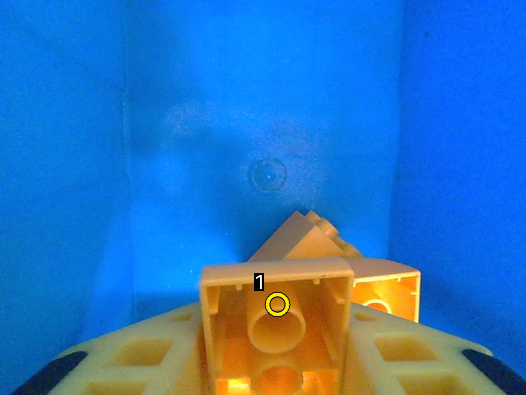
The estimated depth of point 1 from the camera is 7.0 cm.
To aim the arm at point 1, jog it 0.1 cm to the right and 2.0 cm up.
